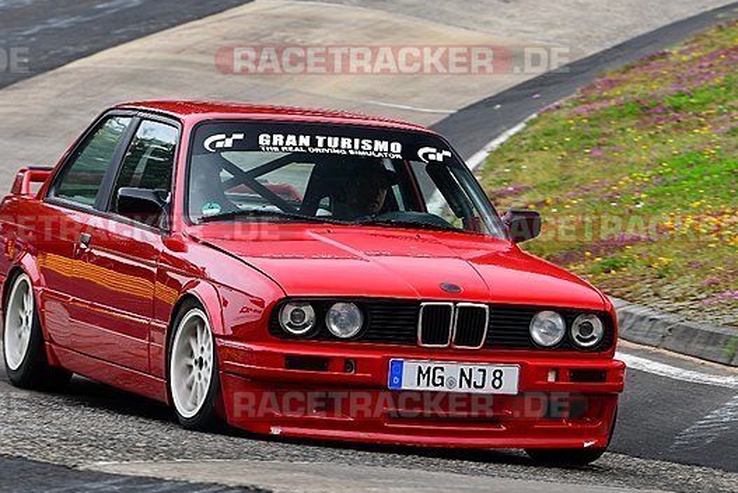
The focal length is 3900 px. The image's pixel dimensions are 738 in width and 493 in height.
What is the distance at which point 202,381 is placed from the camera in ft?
53.3

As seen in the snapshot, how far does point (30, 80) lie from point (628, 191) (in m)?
14.0

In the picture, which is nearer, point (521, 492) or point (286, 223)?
point (521, 492)

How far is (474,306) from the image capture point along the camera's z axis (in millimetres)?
15841

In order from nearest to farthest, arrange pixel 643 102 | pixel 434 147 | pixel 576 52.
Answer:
pixel 434 147
pixel 643 102
pixel 576 52

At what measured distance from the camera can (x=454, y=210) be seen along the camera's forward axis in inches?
735

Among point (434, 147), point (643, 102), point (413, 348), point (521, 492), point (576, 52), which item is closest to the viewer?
point (521, 492)

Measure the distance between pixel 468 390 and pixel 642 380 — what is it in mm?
6100

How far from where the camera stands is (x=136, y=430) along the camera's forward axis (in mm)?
15932

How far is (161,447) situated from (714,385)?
7152mm

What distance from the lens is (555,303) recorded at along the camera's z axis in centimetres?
1618

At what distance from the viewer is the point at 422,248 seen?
17.0m

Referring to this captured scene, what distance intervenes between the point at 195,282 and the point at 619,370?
1.85 meters

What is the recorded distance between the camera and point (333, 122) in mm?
18582

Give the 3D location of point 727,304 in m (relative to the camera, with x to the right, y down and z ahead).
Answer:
(2.27, 0.37, 24.64)

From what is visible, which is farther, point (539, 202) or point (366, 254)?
point (539, 202)

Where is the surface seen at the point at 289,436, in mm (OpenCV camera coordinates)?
(-322, 766, 15718)

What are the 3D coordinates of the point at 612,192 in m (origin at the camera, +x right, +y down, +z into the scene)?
(2.02, -0.45, 32.37)

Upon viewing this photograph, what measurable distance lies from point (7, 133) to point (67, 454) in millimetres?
25680

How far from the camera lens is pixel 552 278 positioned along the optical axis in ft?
55.1

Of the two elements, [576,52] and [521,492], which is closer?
[521,492]

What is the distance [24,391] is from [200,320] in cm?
330

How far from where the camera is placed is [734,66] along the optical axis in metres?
40.6
